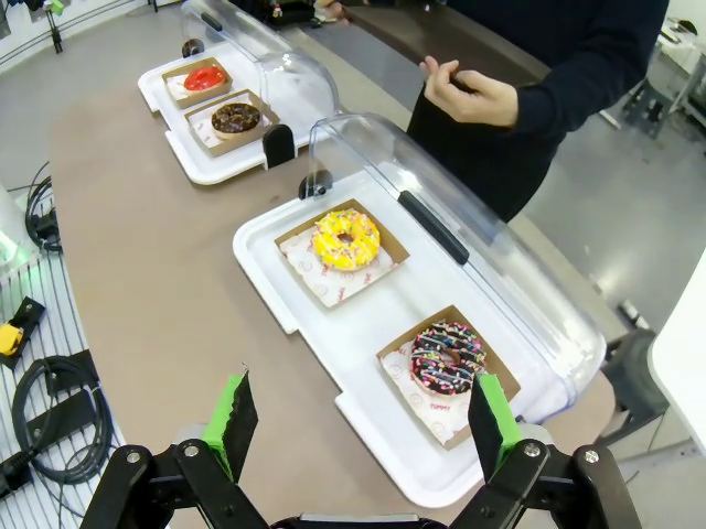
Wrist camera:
In a top-to-bottom list of what's in the photo, would the chocolate donut at (447,353) be placed after the yellow sprinkled donut at (346,237)? yes
Would the cardboard box at (200,116) have to move rightward in the picture to reach its centre? yes
With a gradient filter shading the upper part of the frame, which of the yellow sprinkled donut at (346,237) or the chocolate donut at (447,353) receives heavier shading? the yellow sprinkled donut
